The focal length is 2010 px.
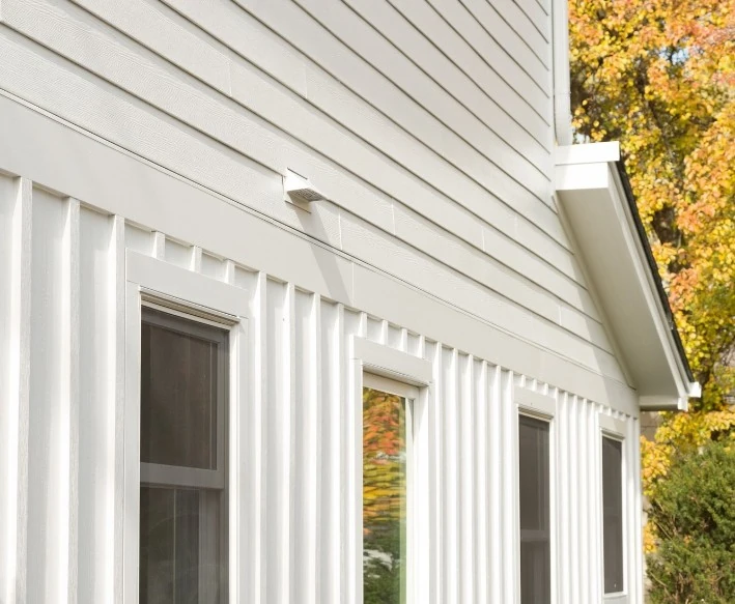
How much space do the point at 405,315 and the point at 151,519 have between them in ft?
12.0

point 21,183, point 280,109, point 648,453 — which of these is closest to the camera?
point 21,183

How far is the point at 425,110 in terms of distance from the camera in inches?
435

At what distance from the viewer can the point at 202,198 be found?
7.27m

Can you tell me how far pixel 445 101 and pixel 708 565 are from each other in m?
11.7

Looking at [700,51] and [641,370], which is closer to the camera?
[641,370]

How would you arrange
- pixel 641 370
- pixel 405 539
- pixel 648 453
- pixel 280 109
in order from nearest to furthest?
pixel 280 109 → pixel 405 539 → pixel 641 370 → pixel 648 453

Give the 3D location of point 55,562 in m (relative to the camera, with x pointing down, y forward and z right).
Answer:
(0.74, 5.73, -0.89)

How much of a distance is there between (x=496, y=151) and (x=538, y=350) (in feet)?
4.97

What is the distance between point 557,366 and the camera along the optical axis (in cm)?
1423

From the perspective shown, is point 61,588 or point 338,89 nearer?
point 61,588

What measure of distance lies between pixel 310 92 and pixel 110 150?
8.31 ft

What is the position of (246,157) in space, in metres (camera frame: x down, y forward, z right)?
(-0.56, 7.88, -0.47)

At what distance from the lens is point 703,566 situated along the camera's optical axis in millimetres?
22171

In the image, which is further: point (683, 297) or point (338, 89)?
point (683, 297)

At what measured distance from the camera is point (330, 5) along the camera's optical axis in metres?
9.25

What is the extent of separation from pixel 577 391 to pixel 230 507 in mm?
7930

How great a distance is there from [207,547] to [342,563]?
1.71 metres

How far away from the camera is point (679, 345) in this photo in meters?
17.9

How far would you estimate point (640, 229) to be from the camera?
612 inches

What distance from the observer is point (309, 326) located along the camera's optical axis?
8.50 metres

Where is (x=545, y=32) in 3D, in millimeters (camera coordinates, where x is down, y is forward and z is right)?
(-2077, 15522, 1374)

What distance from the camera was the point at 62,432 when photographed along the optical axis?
5860 mm
